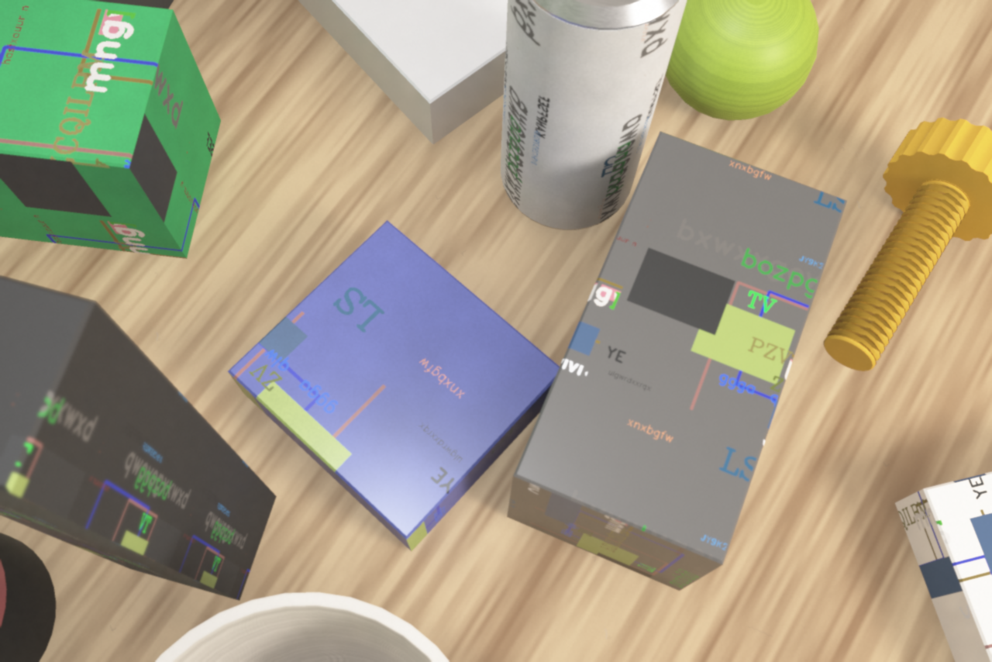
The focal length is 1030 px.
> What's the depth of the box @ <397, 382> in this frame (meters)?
About 0.352 meters.
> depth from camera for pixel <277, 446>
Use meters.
About 0.372 meters.
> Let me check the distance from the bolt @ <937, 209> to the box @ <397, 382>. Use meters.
About 0.205 meters.
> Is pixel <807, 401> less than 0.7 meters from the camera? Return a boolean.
True
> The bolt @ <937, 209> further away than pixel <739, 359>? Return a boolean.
True
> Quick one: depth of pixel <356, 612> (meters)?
About 0.246 meters.
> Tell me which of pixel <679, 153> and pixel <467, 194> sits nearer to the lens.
Pixel <679, 153>.
